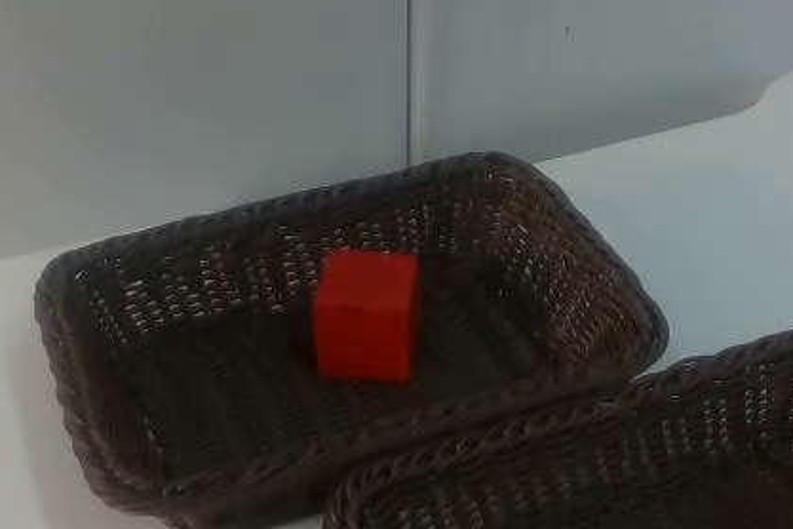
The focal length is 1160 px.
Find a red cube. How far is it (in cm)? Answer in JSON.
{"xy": [367, 316], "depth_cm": 57.9}
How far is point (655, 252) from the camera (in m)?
0.72
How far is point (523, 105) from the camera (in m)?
0.78
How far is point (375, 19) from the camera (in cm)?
69.3
